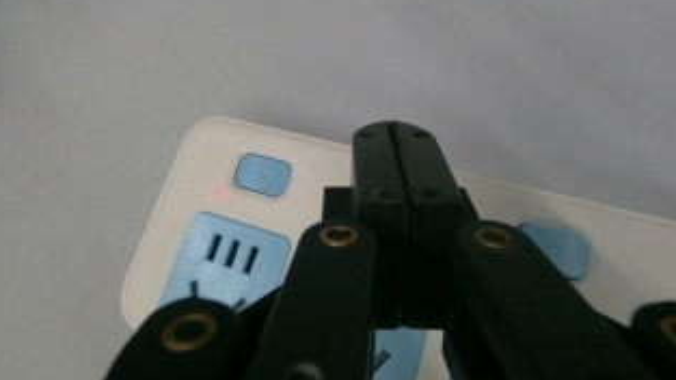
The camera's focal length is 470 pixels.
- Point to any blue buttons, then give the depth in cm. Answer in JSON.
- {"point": [264, 171], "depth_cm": 15}
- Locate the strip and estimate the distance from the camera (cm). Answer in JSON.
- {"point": [197, 191], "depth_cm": 15}
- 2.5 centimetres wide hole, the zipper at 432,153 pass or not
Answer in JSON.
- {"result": null}
